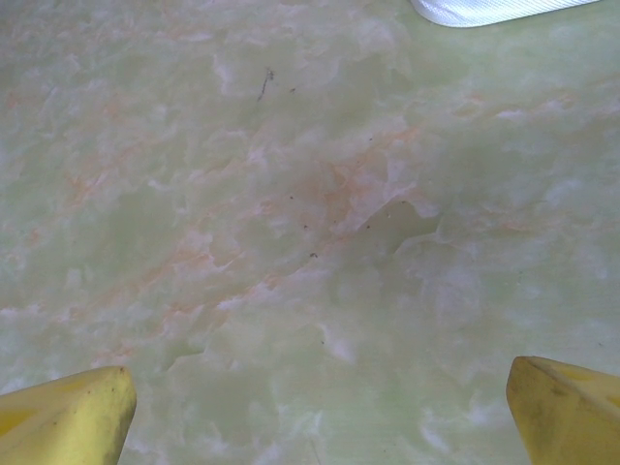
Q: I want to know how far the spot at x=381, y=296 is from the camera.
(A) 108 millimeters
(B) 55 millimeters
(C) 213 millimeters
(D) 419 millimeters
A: (C) 213 millimeters
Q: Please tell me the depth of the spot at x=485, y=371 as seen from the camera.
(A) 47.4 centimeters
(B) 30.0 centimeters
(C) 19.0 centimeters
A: (C) 19.0 centimeters
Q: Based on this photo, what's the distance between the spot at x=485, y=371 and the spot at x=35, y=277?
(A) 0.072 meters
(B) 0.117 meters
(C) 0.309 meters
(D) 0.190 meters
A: (C) 0.309 meters
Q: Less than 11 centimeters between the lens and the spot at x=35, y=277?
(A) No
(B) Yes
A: (A) No
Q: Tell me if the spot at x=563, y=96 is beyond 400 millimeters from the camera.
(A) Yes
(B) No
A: (B) No
